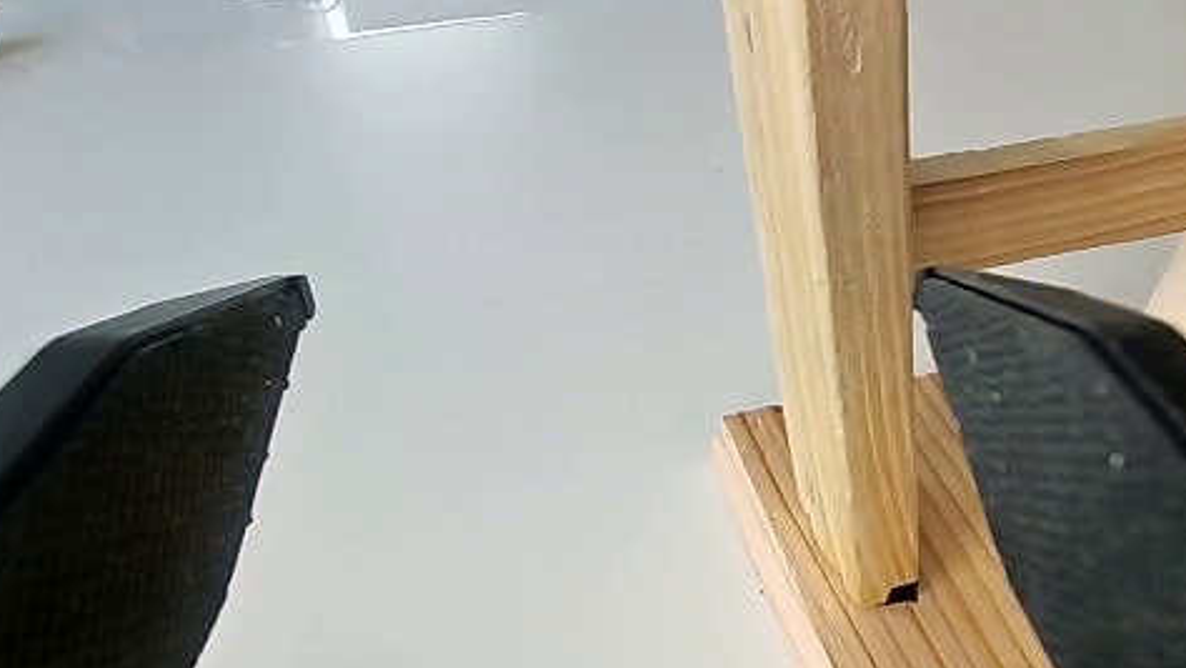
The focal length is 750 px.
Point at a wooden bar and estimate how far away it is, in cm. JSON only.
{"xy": [999, 206], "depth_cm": 15.5}
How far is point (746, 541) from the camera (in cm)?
23.7
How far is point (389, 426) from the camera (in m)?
0.272
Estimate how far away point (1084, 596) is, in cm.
6.6
